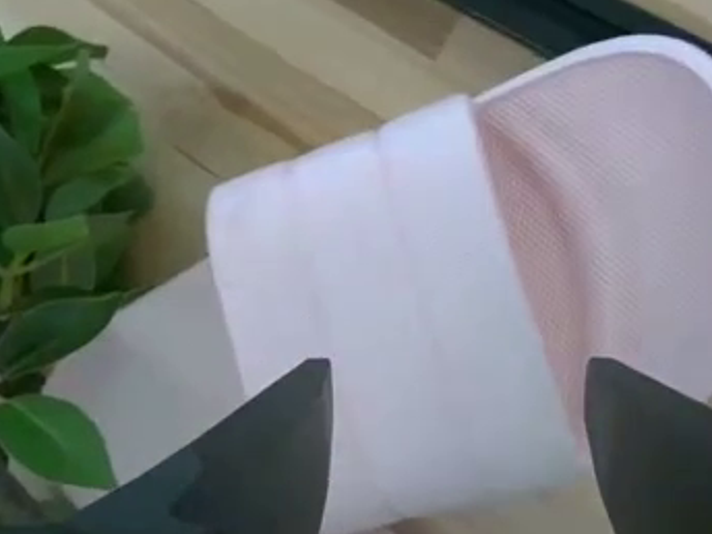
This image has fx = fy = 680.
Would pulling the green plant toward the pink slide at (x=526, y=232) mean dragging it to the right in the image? Yes
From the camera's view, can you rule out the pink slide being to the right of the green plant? No
